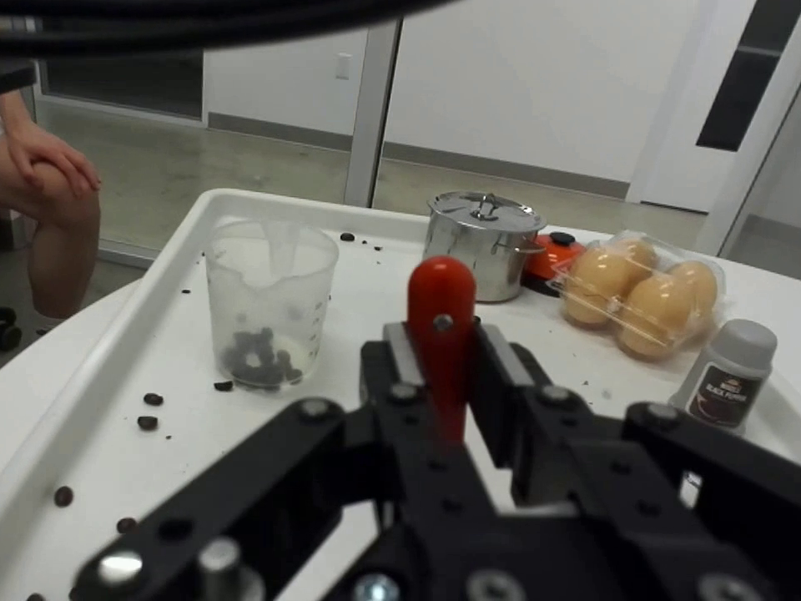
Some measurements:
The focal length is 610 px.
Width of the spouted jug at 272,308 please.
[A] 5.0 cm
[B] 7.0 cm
[B]

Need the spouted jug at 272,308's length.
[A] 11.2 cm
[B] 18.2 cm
[A]

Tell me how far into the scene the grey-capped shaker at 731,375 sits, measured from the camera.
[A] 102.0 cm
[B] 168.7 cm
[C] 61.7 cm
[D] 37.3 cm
[D]

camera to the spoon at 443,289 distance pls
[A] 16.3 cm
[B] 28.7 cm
[A]

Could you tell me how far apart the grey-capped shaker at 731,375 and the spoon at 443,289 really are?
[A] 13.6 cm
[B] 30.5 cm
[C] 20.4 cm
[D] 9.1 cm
[B]

